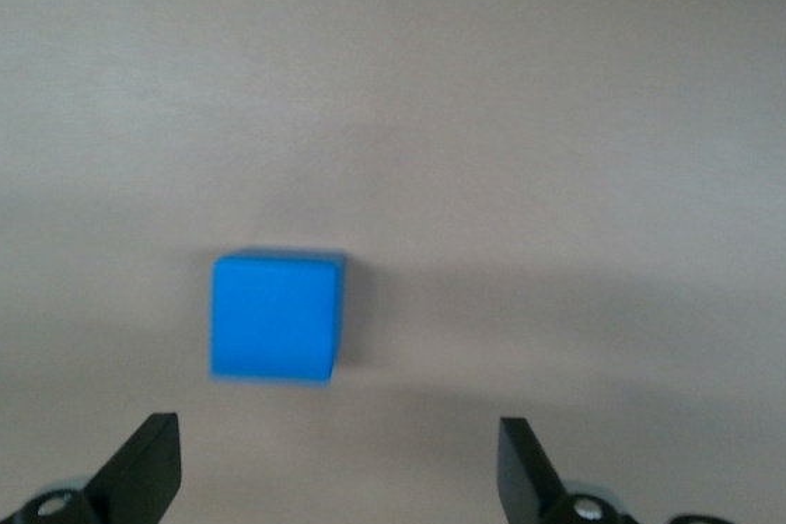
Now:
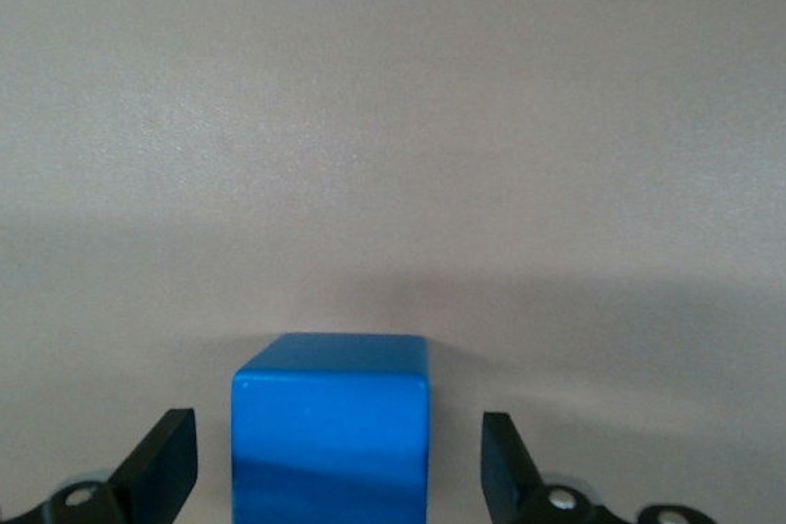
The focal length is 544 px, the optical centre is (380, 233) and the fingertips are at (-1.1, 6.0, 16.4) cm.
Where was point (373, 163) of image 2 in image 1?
[313, 130]
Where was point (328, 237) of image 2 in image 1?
[280, 181]
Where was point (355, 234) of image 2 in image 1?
[299, 179]
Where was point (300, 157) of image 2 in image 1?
[261, 124]
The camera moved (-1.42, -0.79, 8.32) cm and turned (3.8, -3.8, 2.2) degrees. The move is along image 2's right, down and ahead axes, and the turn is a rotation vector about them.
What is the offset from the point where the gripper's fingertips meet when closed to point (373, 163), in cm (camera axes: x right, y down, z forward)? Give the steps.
In image 1: (313, 130)
Lens distortion: small
Without the rotation = (313, 130) rotated by (-3.8, 3.8, -2.2) degrees = (347, 169)
Disparity in x = 347 - 373 = -26 px
Pixels from centre = 347 - 380 = -33 px
Depth = (focal length · move right - pixels from centre · move ahead) / disparity = (544 · (-1.42) - (-33) · 8.32) / (-26) = (-772.48 - (-274.56)) / (-26) = -497.92 / (-26) = 19.2 cm
Right of the camera = (x - centre x) · depth / focal length = (373 - 380) · 19.2 / 544 = -0.2 cm
Down from the camera = (y - centre y) · depth / focal length = (163 - 233) · 19.2 / 544 = -2.5 cm
Offset = (right, down, depth) - fingertips = (-0.2, -2.5, 19.2) - (-1.1, 6.0, 16.4) = (0.9, -8.5, 2.8) cm
Is that point where the fingertips would close? no
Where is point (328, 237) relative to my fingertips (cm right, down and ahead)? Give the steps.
In image 1: (280, 181)
Lens distortion: small, but there's too little parallax to triangulate reliably
Depth ≈ 18.6 cm
Right of the camera = (x - centre x) · depth / focal length = (328 - 380) · 18.6 / 544 = -1.8 cm
Down from the camera = (y - centre y) · depth / focal length = (237 - 233) · 18.6 / 544 = 0.1 cm
Offset = (right, down, depth) - fingertips = (-1.8, 0.1, 18.6) - (-1.1, 6.0, 16.4) = (-0.7, -5.9, 2.2) cm
Is that point where the fingertips would close? no
